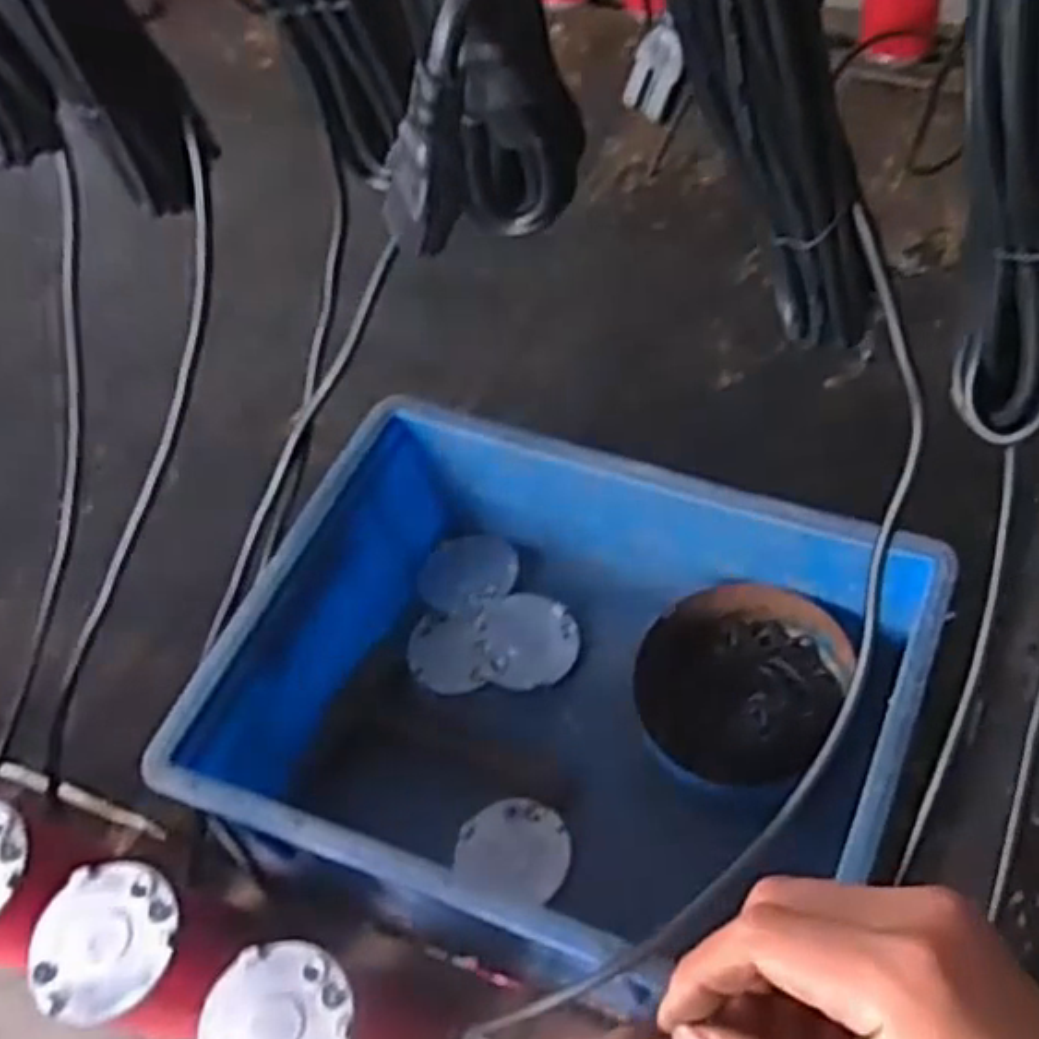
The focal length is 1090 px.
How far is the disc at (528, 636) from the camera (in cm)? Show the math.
Edge pixels: (475, 642), (581, 642)
Physical span ≈ 7.6 cm
Span in the image = 581 - 475 = 106 px
Distance = focal length × physical span / span in the image = 1090 × 7.6 / 106 = 78.2 cm
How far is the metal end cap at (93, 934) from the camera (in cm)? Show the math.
Edge pixels: (102, 862), (102, 1026)
Physical span ≈ 8.2 cm
Span in the image = 1026 - 862 = 164 px
Distance = focal length × physical span / span in the image = 1090 × 8.2 / 164 = 54.5 cm
